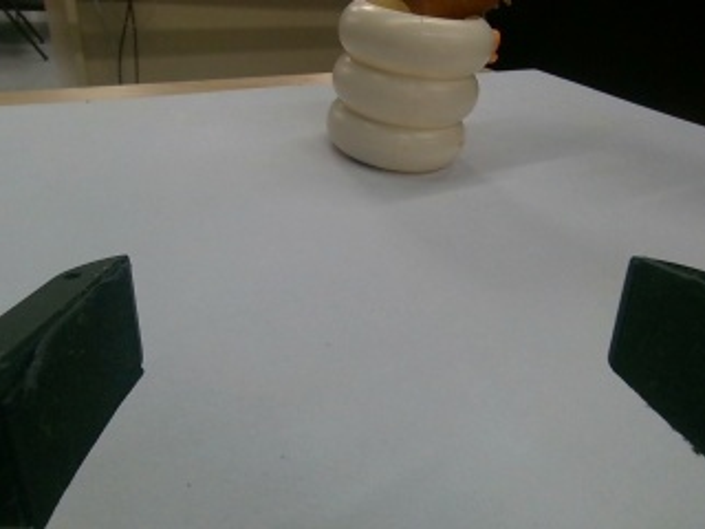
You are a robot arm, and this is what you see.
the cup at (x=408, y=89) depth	31 centimeters
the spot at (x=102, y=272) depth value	8 centimeters
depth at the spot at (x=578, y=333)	23 centimeters
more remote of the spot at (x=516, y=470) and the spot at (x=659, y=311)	the spot at (x=516, y=470)
